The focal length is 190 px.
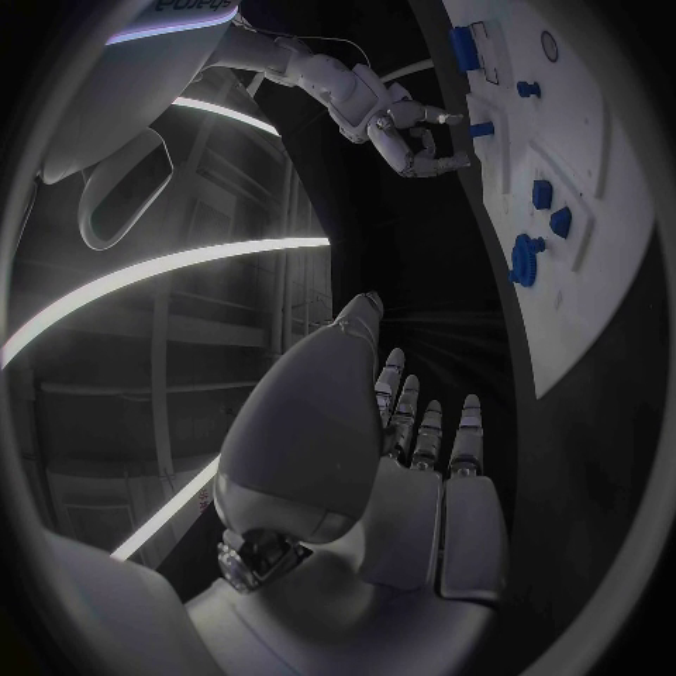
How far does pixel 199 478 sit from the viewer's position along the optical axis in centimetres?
115.7

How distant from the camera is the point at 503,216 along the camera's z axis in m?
0.205

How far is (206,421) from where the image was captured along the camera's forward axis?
2.045m

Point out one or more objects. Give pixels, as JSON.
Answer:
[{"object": "peg", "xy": [483, 130]}]
